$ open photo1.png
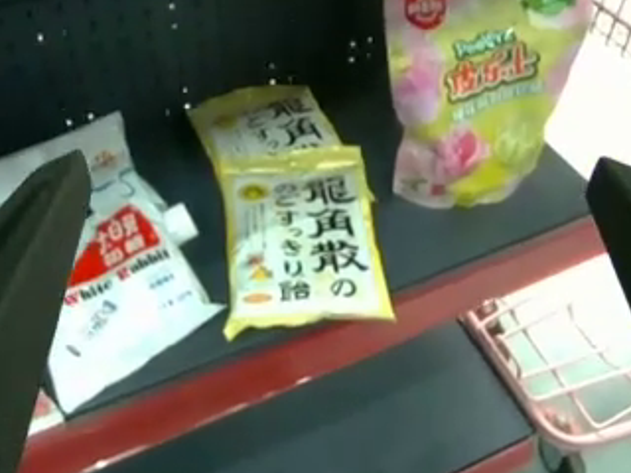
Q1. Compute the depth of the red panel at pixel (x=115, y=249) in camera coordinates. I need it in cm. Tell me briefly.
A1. Somewhere near 51.0 cm.

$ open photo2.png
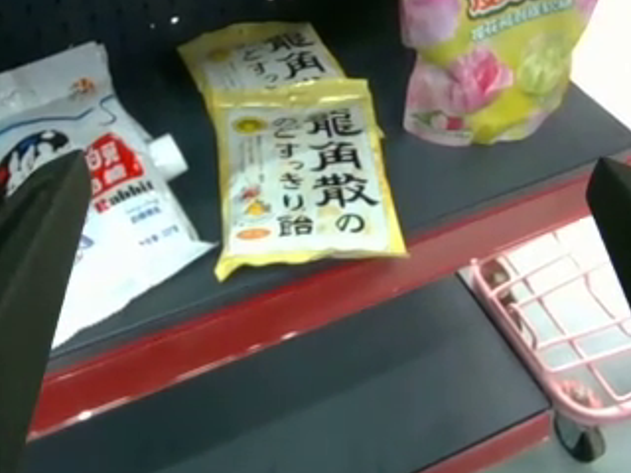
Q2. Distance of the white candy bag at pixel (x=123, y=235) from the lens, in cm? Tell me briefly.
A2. About 43.6 cm.

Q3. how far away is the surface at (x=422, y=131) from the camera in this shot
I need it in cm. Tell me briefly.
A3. The surface at (x=422, y=131) sits about 54.6 cm away.

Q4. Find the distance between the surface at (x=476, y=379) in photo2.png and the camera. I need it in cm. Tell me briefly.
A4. The depth is 84.7 cm.

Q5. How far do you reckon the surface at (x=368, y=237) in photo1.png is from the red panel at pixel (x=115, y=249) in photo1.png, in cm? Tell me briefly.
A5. My estimate is 20.7 cm.

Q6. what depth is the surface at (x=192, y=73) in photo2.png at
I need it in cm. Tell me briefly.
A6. Its depth is about 58.5 cm.

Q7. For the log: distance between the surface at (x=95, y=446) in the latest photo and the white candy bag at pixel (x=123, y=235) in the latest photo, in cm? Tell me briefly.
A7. I'd say 43.6 cm.

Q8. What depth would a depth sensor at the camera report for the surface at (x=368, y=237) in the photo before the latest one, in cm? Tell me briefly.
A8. Roughly 54.7 cm.

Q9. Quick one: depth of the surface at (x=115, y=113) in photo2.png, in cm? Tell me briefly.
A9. 48.2 cm or so.

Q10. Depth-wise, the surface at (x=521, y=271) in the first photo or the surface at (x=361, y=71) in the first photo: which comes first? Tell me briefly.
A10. The surface at (x=521, y=271) in the first photo is nearer the lens.

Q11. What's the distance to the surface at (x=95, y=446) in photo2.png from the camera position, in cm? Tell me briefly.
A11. About 76.9 cm.

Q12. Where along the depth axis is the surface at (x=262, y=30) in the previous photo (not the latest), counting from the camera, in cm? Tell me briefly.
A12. About 64.7 cm.

